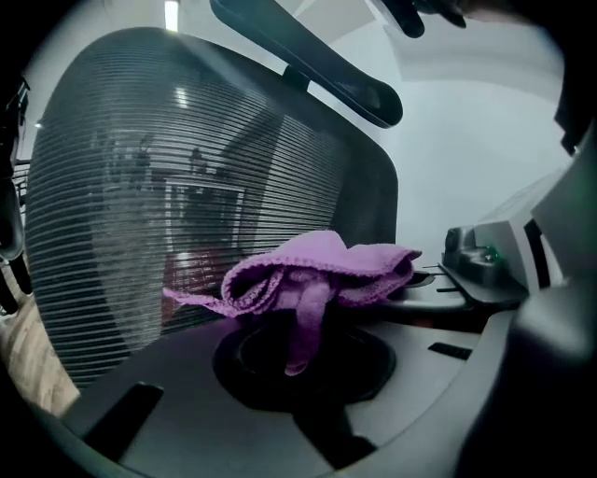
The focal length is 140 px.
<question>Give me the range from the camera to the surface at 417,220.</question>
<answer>0.329 m.</answer>
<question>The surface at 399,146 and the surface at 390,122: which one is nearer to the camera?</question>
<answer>The surface at 390,122.</answer>
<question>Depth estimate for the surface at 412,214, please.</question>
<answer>0.336 m.</answer>
